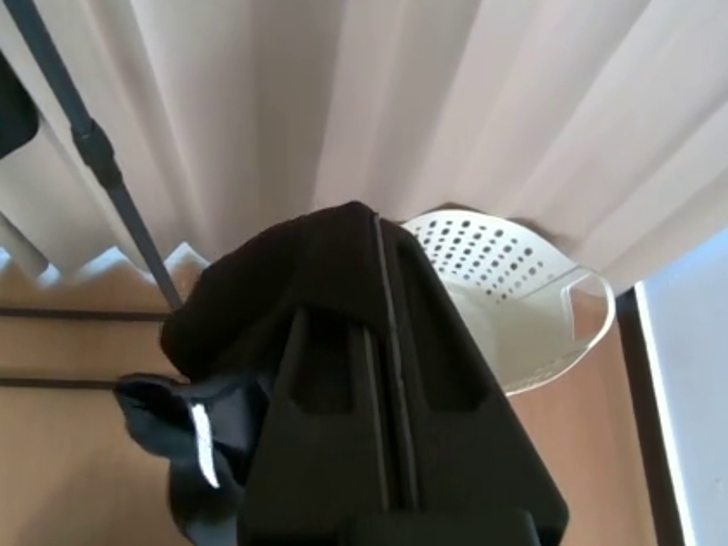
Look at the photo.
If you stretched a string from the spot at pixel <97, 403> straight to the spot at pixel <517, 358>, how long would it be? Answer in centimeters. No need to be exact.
Roughly 94 cm.

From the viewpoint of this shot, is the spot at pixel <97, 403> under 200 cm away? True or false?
True.

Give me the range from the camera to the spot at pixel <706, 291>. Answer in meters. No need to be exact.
Depth: 1.17 m.

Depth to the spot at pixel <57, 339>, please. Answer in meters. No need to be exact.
Its depth is about 1.28 m.

